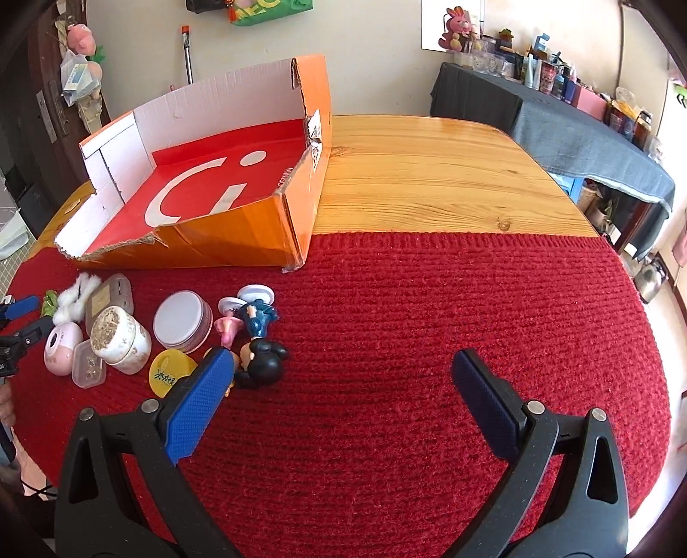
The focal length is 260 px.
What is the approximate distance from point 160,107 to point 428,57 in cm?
113.0

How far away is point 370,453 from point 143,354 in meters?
0.138

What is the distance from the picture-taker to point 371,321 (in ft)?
0.448

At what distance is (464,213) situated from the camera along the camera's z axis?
199 mm

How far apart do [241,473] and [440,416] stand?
0.311 feet

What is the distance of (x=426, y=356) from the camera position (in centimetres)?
12.2

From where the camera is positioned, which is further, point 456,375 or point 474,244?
point 474,244

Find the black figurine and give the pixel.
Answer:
[261,362]

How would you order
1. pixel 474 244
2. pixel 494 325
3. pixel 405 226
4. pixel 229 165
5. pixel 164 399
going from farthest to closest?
1. pixel 229 165
2. pixel 405 226
3. pixel 474 244
4. pixel 494 325
5. pixel 164 399

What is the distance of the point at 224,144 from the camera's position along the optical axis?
0.939ft

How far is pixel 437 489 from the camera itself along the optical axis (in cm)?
8.0

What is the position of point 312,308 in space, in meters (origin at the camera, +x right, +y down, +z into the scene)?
(-0.016, 0.019, 0.144)

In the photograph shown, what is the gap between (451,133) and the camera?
31.7cm

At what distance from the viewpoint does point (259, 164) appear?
0.260m

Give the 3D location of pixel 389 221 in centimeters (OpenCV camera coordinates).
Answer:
(3.6, -3.9, 19.4)

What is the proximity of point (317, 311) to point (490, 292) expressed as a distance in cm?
10.4

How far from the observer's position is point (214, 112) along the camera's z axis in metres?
0.258

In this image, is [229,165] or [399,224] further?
[229,165]
